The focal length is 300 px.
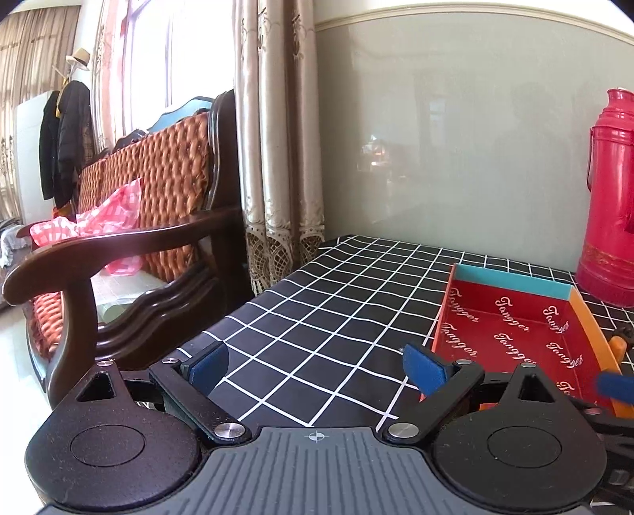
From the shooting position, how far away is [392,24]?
463 mm

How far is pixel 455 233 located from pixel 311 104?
406 millimetres

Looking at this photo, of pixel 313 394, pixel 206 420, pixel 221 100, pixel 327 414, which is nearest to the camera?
pixel 206 420

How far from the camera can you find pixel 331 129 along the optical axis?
0.633m

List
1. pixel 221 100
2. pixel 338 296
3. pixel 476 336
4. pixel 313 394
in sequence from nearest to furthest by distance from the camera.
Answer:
pixel 313 394, pixel 476 336, pixel 338 296, pixel 221 100

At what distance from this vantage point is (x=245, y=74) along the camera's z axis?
0.521 metres

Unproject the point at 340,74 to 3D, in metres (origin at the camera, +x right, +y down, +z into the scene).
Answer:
(0.055, -0.459, 0.571)

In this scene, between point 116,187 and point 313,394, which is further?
point 116,187

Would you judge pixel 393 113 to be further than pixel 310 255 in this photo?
No

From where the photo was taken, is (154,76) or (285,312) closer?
(285,312)

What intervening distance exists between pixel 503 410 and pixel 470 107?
593 mm

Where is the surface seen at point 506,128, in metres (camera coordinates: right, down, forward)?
(0.365, -0.278, 0.433)

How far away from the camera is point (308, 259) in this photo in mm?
666

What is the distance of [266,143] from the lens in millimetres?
549

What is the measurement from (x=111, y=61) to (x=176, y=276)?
1542 millimetres

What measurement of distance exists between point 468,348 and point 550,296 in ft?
0.440

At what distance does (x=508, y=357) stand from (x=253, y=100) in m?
0.626

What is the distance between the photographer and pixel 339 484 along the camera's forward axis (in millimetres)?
45

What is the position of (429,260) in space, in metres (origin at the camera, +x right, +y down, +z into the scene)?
(0.200, -0.022, 0.500)

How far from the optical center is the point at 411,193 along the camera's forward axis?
588 mm

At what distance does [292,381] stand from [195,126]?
0.726 metres

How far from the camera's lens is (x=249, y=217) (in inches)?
24.74

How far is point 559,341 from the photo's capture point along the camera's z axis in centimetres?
25.0
